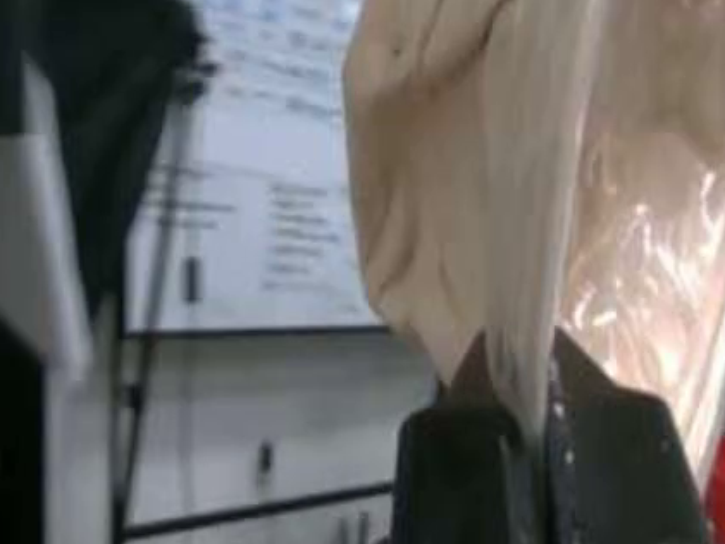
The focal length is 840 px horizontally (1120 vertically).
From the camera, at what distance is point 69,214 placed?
47.17 inches

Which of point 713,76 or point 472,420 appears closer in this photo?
point 472,420

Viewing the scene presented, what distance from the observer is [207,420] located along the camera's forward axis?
2920 mm

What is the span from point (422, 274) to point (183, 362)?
2.743 meters

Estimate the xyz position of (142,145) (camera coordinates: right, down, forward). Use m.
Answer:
(-0.322, -0.138, 1.291)

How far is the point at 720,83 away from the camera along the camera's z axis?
0.607 feet

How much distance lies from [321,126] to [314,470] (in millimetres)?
986

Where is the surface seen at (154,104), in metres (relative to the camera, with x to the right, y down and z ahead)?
(-0.307, -0.186, 1.305)

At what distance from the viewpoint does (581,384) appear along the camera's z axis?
0.130 metres

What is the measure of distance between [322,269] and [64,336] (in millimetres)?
1728

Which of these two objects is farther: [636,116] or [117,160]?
[117,160]

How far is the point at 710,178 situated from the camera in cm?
18.5

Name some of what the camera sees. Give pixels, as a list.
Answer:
- bowl [588, 107]

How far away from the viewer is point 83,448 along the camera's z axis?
2665 millimetres

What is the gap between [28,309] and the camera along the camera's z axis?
47.84 inches

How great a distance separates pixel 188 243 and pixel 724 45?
247.0 cm

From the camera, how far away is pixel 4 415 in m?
2.622

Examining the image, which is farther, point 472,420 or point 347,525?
point 347,525
